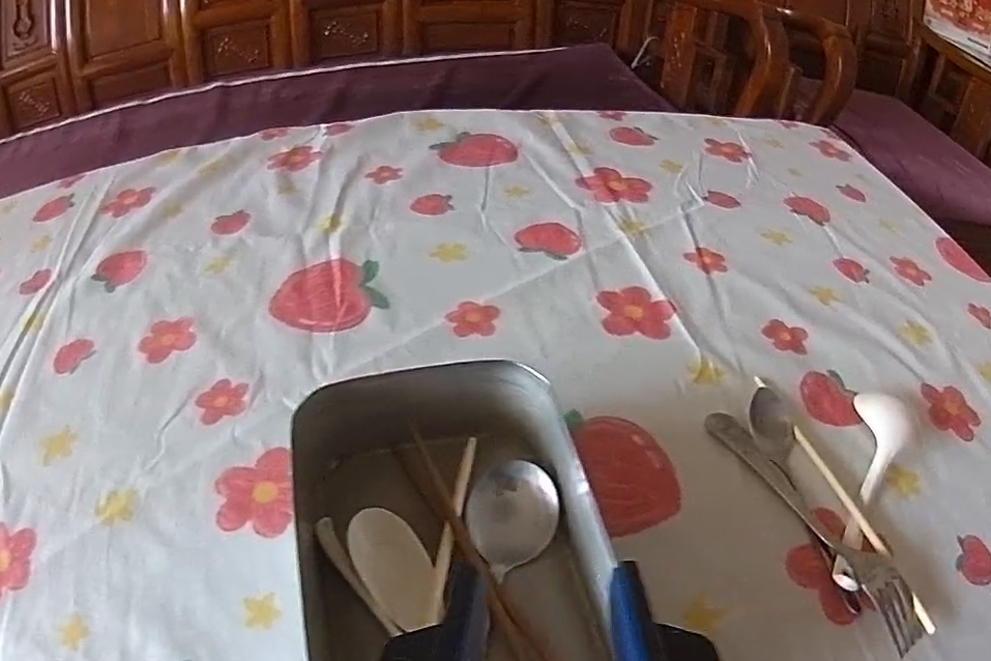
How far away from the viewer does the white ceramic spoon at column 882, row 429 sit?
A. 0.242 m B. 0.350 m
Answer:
B. 0.350 m
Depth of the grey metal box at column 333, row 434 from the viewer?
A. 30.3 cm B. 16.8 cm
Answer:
A. 30.3 cm
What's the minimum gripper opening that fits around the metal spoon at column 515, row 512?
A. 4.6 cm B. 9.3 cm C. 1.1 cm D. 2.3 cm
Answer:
A. 4.6 cm
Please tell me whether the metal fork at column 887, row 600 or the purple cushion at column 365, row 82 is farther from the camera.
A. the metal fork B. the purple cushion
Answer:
B. the purple cushion
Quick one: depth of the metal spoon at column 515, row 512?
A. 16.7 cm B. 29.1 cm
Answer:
B. 29.1 cm
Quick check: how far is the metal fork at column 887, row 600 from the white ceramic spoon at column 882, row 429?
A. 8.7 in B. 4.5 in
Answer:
B. 4.5 in
